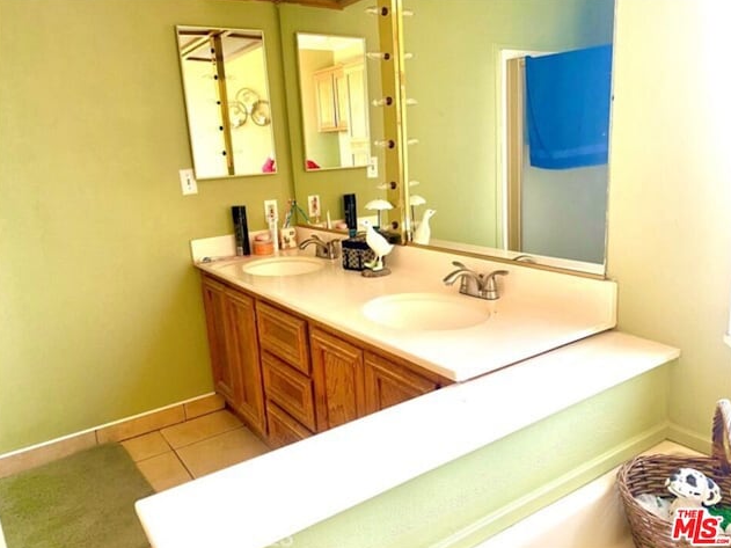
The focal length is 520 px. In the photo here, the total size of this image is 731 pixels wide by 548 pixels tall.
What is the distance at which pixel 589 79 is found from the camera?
4.73ft

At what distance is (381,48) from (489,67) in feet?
1.57

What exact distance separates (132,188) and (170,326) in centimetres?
70

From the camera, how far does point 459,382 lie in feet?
3.92

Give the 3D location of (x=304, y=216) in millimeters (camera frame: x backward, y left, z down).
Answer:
(-2896, 342, -323)

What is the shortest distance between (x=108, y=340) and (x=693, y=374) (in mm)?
2361

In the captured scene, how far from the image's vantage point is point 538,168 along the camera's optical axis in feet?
5.60

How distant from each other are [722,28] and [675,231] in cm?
44

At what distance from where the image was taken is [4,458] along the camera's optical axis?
7.55ft

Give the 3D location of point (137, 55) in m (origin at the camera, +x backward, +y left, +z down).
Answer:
(-2.36, 1.04, -1.00)

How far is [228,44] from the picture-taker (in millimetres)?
2587

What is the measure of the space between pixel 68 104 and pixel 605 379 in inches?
91.3

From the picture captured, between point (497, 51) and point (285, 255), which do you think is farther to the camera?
point (285, 255)

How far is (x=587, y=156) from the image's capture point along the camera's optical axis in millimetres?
1468

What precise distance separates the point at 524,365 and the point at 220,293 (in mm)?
1619

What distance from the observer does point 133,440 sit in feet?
8.40

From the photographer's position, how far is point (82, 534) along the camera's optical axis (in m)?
1.93

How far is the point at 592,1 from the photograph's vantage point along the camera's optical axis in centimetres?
140

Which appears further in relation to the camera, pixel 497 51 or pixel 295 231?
pixel 295 231

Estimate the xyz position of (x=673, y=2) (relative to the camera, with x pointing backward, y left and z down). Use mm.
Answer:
(-1173, -694, -610)

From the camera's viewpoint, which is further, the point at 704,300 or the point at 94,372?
the point at 94,372

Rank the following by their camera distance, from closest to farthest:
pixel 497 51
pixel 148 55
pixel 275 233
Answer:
pixel 497 51 → pixel 148 55 → pixel 275 233

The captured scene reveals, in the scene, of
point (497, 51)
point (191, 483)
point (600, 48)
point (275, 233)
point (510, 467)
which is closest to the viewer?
point (191, 483)
